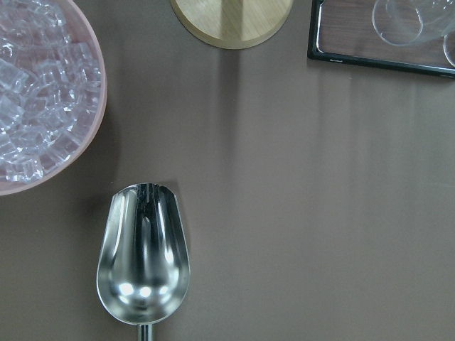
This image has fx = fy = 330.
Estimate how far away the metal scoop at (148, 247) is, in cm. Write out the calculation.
Physical size: about 14.6 cm
Endpoints: (133, 324), (161, 186)
Apparent size = sqrt((161 - 133)^2 + (324 - 186)^2) = 141 px
Depth = focal length * physical size / apparent size = 330 * 14.6 / 141 = 34.2 cm
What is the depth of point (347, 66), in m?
0.41
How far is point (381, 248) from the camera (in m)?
0.41
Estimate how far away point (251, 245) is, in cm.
39.7
